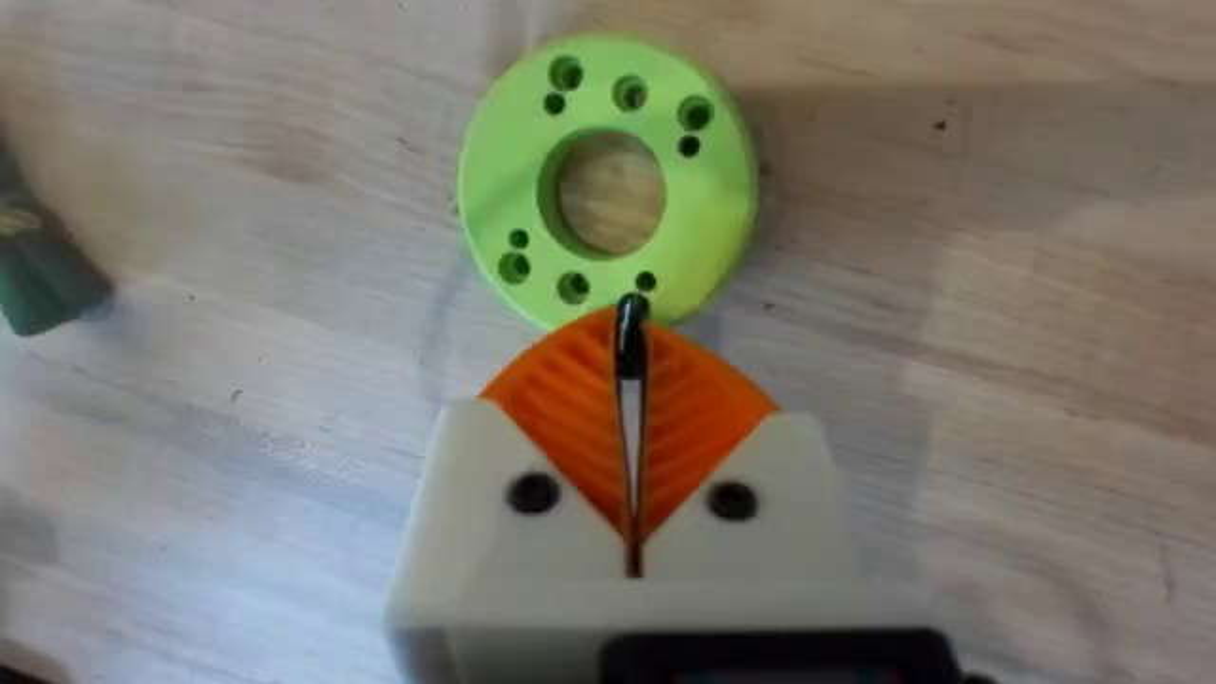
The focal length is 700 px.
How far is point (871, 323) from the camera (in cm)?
21.3
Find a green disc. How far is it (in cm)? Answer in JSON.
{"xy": [597, 84], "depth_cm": 19.6}
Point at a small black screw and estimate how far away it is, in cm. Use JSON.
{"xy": [534, 493], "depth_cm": 12.0}
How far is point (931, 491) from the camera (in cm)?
22.0
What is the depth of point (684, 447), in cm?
13.6
